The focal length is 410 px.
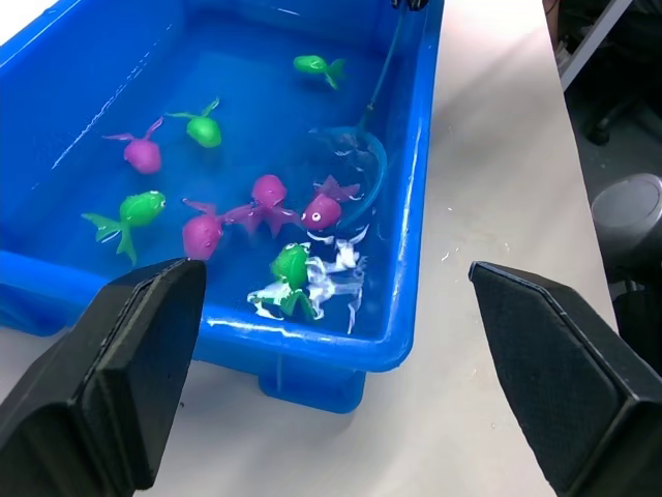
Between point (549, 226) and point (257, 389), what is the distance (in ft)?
0.681

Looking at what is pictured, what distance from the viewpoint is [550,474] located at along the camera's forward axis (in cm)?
6.7

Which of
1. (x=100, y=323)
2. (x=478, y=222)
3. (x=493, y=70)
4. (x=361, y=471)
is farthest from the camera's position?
(x=493, y=70)

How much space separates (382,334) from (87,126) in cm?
19.2

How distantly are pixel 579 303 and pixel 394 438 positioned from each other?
0.425 feet

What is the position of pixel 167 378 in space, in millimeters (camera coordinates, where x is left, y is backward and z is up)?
(28, -71, -23)

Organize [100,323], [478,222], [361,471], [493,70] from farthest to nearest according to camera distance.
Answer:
[493,70] → [478,222] → [361,471] → [100,323]

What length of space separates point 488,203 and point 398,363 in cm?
17.6

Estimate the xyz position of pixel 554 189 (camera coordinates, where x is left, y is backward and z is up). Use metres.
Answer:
(-0.159, -0.279, 0.040)

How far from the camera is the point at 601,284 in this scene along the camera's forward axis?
0.784 feet

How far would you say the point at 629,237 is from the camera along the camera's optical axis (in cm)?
33.6

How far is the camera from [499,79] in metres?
0.348

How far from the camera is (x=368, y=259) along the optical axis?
0.202 meters

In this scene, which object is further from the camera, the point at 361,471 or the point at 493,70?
the point at 493,70

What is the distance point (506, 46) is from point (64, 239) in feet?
1.305

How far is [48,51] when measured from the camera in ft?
0.601

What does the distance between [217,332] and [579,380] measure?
0.093 m

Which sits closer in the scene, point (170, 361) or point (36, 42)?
point (170, 361)

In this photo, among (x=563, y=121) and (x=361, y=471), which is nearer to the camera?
(x=361, y=471)

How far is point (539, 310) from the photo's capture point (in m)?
0.071

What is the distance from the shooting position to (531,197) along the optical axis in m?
0.274

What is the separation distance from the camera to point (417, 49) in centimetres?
21.9

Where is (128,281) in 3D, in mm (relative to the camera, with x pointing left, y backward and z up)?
(36, -74, -6)
